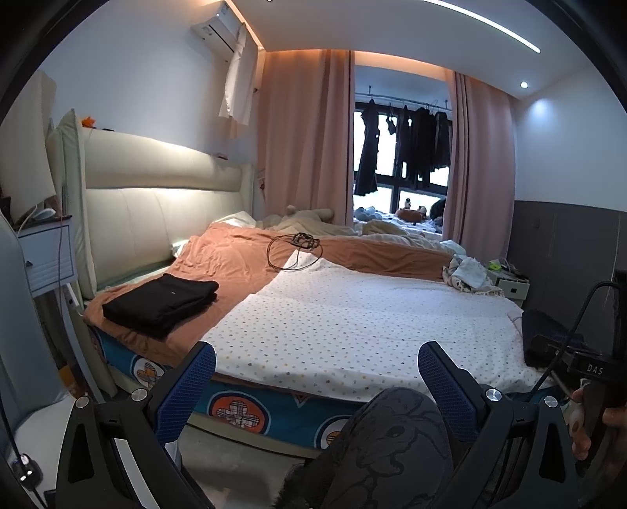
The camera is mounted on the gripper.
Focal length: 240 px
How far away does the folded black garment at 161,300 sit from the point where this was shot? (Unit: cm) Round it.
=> 57
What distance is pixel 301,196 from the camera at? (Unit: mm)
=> 2068
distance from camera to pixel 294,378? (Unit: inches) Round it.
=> 18
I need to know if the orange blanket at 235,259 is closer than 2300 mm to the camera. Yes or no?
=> yes
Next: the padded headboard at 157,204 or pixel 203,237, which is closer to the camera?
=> padded headboard at 157,204
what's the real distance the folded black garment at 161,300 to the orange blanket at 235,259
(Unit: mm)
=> 559
